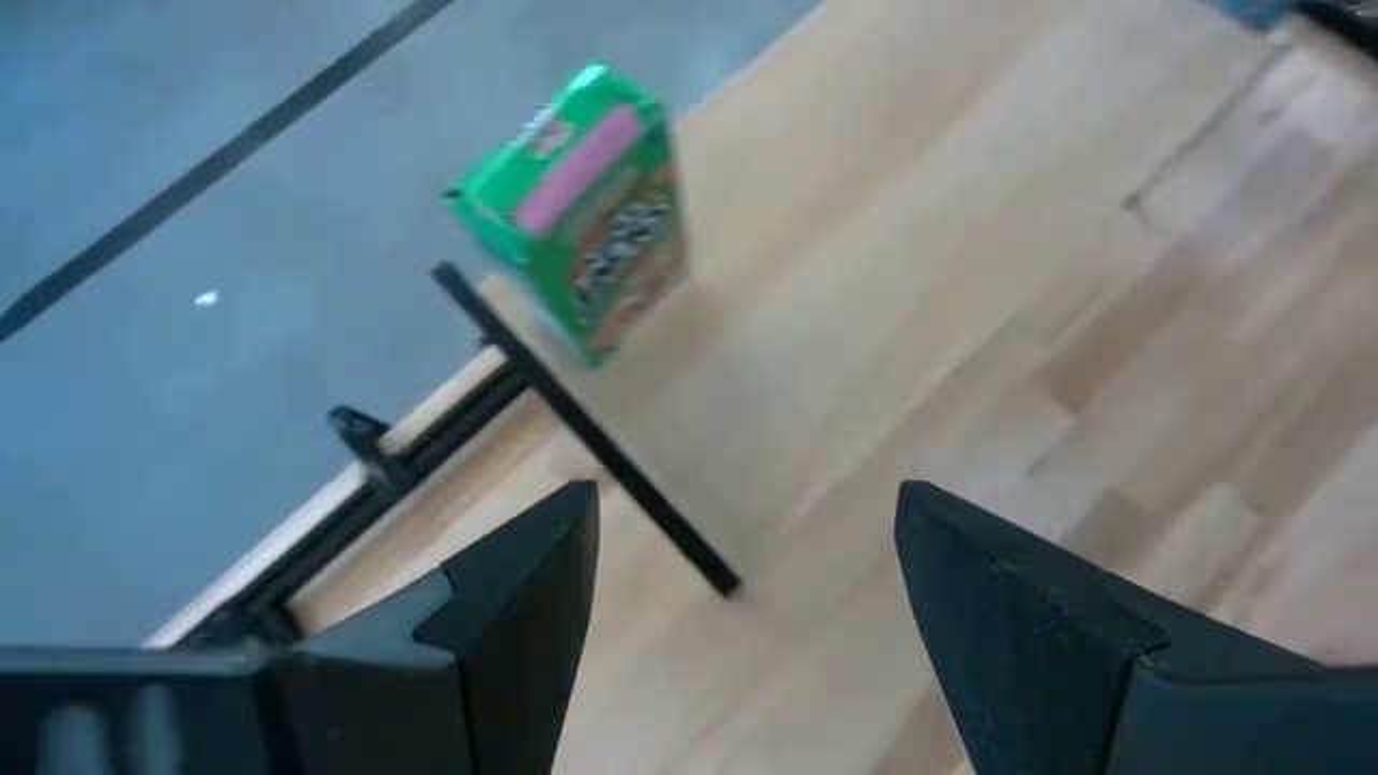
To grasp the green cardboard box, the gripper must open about 0.073 m.
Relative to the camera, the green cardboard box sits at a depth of 0.234 m.
